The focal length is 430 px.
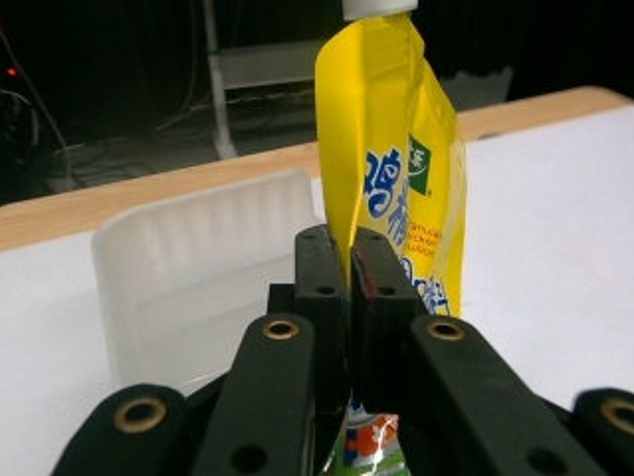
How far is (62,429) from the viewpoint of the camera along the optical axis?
0.226m

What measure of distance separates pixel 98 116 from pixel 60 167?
0.243 meters

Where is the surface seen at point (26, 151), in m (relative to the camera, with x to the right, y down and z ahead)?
(-1.087, -0.323, 1.547)

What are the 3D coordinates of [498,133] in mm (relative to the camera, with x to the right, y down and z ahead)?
(209, -121, 508)

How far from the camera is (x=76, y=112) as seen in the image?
1588 millimetres

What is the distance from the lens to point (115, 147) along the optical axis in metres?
1.689

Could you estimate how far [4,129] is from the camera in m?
1.349

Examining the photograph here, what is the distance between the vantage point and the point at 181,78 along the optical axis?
5.540 ft

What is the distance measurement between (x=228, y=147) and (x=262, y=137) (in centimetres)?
17.0

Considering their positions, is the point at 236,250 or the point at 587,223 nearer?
the point at 236,250

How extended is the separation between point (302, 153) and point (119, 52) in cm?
128.2

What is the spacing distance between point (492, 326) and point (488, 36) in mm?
1590

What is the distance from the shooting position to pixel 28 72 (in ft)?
4.868

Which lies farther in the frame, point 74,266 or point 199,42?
point 199,42

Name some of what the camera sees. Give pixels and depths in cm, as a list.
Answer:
- translucent ribbed plastic tub (183,260): 25.4 cm
- glossy yellow spouted pouch (395,167): 11.8 cm

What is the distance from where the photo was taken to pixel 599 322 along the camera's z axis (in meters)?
0.292

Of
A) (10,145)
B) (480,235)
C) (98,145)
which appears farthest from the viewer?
(98,145)

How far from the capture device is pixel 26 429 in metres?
0.225
